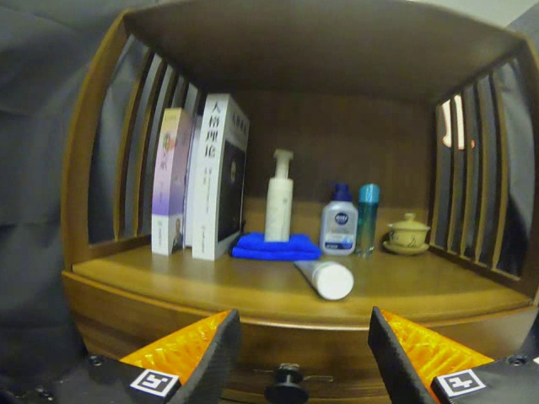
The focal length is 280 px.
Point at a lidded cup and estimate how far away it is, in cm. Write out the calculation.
Location: (407, 234)
Edge pixels: (385, 234), (427, 234)
Span in the image = 427 − 385 = 42 px
Actual span ≈ 7.6 cm
Distance from the camera = focal length × actual span / span in the image = 280 × 7.6 / 42 = 50.7 cm
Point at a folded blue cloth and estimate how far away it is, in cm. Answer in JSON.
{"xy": [273, 247], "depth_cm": 40.3}
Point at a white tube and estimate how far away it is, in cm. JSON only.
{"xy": [326, 278], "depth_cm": 25.2}
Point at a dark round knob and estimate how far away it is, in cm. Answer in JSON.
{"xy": [287, 388], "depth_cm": 17.9}
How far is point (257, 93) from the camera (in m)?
0.557
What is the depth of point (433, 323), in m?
0.214
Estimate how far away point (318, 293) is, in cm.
27.5
